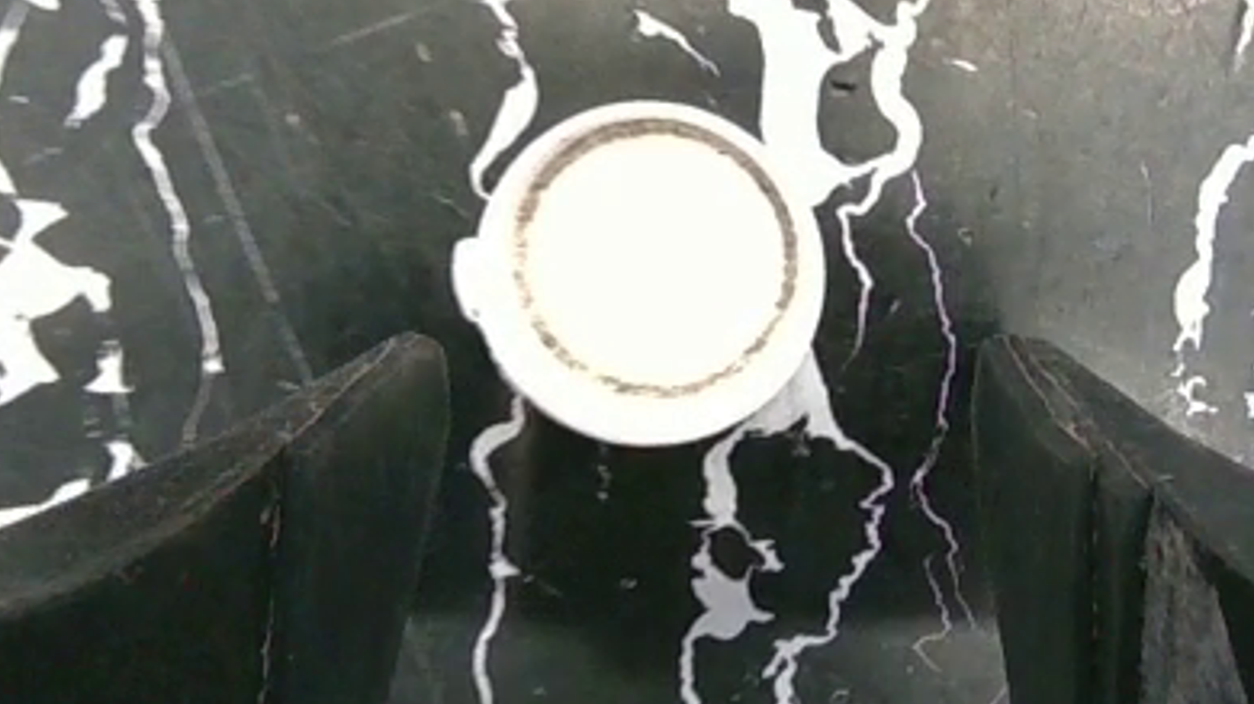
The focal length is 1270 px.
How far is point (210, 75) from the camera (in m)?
0.15
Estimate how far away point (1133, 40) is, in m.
0.15
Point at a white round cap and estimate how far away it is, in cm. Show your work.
Location: (641, 268)
Endpoints: (542, 139), (748, 414)
Span in pixels = sqrt((748 - 542)**2 + (414 - 139)**2) = 344 px
Actual span ~ 4.1 cm
Distance from the camera = focal length * actual span / span in pixels = 1270 * 4.1 / 344 = 15.1 cm
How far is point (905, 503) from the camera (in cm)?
16.2
